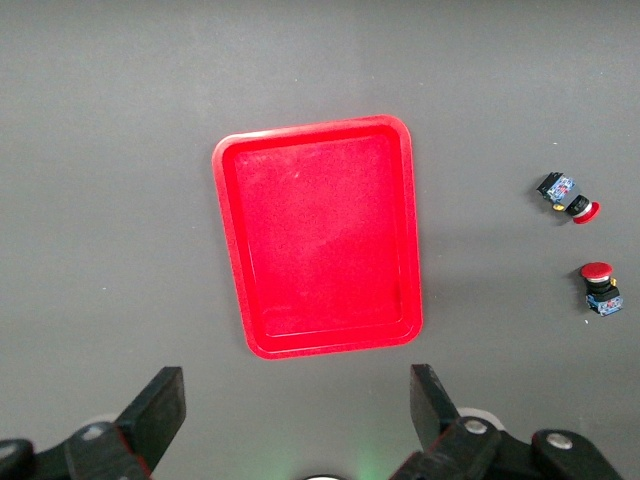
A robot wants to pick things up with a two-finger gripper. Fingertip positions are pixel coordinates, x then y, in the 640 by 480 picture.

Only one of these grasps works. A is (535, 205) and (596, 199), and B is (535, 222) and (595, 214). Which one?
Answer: A

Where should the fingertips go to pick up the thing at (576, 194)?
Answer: [[548, 215], [577, 182]]

